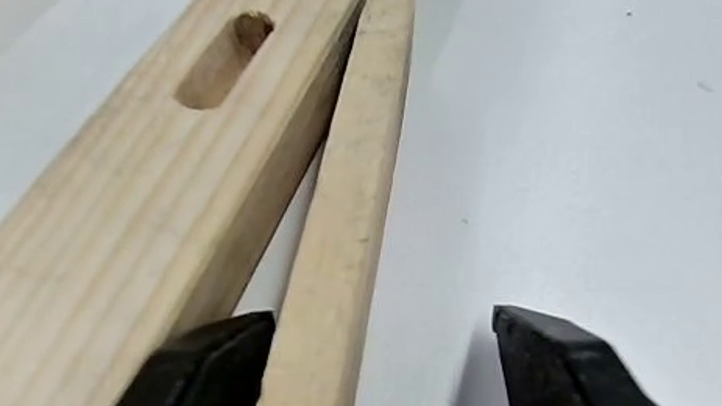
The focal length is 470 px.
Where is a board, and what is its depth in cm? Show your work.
Location: (136, 239)
Edges: (71, 143), (241, 289)
Size in the image = sqrt((241 - 71)^2 + (289 - 143)^2) = 224 px
True size: about 4.7 cm
Distance = focal length * true size / size in the image = 470 * 4.7 / 224 = 9.9 cm
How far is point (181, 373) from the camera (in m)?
0.068
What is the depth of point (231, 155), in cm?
9.8
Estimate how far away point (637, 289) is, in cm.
11.4
